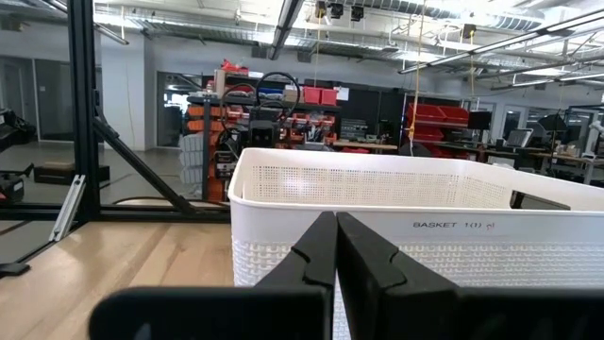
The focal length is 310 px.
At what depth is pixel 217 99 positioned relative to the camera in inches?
90.81

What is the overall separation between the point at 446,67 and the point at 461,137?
1.500 metres

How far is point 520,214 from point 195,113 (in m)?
2.503

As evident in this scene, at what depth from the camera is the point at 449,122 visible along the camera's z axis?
13.071ft

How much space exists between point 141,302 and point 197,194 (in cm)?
253.9

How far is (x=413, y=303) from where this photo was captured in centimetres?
4.6

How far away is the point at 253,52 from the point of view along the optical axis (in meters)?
4.679

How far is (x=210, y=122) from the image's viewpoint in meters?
2.340

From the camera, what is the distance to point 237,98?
221.7 cm

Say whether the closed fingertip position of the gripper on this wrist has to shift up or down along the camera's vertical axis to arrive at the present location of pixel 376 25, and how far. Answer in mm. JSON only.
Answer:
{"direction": "up", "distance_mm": 2025}

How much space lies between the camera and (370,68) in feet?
15.343

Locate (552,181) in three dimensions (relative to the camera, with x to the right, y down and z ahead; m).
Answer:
(0.259, 0.011, 0.314)

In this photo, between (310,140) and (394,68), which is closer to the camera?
(310,140)

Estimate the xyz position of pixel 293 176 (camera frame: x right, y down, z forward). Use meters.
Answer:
(-0.013, 0.007, 0.420)

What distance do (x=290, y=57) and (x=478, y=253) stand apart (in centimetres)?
486.1

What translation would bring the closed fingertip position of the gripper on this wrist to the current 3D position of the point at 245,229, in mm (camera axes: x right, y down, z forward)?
(-42, 13, 57)

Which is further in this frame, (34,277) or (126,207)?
(126,207)

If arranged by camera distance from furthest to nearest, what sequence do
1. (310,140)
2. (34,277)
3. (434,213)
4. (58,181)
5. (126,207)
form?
(58,181), (310,140), (126,207), (34,277), (434,213)

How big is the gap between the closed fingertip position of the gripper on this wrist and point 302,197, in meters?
0.316

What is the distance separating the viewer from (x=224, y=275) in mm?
500

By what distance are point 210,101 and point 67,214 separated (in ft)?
5.992

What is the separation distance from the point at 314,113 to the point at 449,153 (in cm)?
258.2

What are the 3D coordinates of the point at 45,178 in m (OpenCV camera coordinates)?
(-2.657, 0.070, 3.112)

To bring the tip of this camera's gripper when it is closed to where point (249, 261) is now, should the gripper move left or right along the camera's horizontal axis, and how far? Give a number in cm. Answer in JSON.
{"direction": "left", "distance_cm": 4.1}

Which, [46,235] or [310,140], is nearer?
[46,235]

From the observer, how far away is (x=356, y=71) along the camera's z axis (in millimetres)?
4668

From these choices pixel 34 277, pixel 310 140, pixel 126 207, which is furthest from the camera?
pixel 310 140
